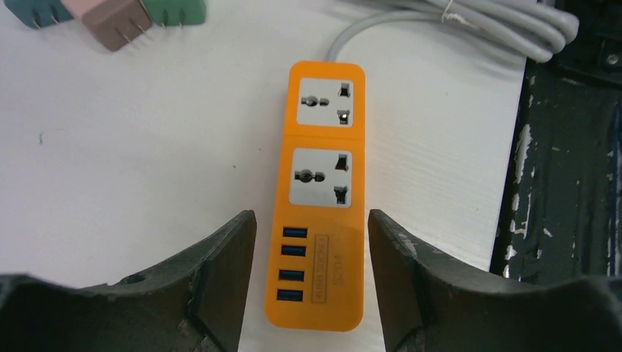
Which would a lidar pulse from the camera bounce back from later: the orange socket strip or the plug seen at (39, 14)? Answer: the plug
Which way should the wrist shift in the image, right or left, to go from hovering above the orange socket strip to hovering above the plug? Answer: left
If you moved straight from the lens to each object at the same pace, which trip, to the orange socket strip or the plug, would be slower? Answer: the plug
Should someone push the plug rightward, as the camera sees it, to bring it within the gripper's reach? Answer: yes
